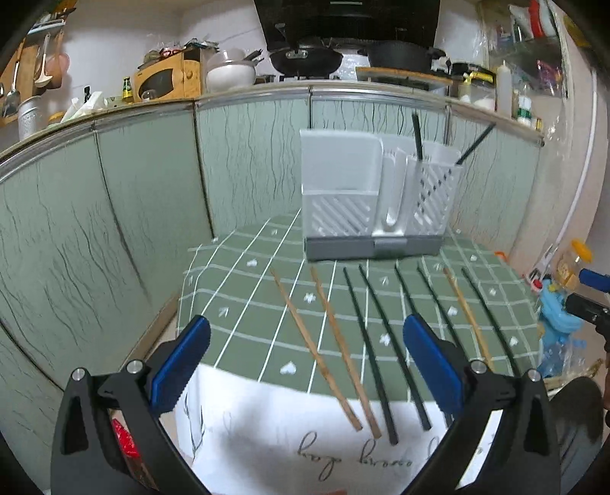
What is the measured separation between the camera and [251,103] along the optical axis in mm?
670

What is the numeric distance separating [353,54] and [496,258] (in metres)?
1.208

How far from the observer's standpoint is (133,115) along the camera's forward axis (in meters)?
0.451

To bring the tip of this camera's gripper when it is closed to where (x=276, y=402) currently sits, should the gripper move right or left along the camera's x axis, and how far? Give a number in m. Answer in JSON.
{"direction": "left", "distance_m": 0.026}

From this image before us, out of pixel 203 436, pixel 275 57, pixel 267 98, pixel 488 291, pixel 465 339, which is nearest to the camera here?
pixel 203 436

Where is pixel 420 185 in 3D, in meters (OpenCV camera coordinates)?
(0.162, -0.096, 0.294)

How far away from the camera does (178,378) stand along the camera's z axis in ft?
0.236

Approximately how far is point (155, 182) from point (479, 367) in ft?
2.734

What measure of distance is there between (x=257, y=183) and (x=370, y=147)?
24.86 inches

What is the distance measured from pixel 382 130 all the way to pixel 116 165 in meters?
0.798

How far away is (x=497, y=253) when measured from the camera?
68.3 cm

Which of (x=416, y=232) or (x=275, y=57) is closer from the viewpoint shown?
(x=416, y=232)

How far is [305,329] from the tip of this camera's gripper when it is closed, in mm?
132

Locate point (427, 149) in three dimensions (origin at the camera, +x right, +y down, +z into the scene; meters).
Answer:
(0.210, -0.178, 0.336)

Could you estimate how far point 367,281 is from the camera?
312 millimetres

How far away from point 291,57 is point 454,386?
3.406 ft

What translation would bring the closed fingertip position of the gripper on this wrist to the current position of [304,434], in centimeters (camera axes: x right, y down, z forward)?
(-0.1, 11.7, 2.4)

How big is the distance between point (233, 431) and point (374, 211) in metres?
0.313

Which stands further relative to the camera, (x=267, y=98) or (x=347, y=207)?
(x=267, y=98)

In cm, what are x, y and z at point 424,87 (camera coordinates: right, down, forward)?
(52.6, -73.3, 74.1)

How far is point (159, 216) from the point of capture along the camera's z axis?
670 millimetres

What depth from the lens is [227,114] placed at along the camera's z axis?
703 mm

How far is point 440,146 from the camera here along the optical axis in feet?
1.046

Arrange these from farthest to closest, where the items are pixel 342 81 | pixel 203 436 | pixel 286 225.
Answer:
pixel 342 81, pixel 286 225, pixel 203 436

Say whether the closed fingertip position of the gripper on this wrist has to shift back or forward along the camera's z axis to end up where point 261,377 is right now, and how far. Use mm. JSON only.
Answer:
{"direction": "forward", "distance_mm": 72}

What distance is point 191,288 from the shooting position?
32.0cm

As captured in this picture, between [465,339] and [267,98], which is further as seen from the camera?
[267,98]
